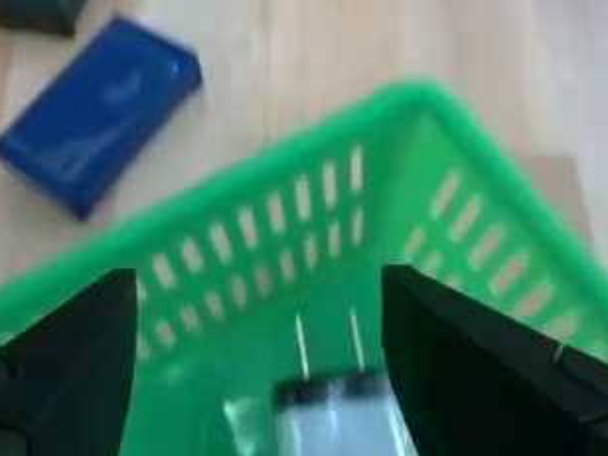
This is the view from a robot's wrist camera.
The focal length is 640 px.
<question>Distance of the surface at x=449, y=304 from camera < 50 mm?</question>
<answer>No.</answer>
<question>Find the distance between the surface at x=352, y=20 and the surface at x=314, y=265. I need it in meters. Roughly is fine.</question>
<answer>0.10 m.</answer>
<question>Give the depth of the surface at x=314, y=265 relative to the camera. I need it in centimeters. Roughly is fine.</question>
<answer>18 cm.</answer>
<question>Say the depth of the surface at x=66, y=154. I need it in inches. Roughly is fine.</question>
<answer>7 in.</answer>
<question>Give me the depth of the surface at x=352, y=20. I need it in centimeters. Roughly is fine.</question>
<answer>23 cm.</answer>
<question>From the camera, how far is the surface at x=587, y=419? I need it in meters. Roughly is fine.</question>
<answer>0.06 m.</answer>
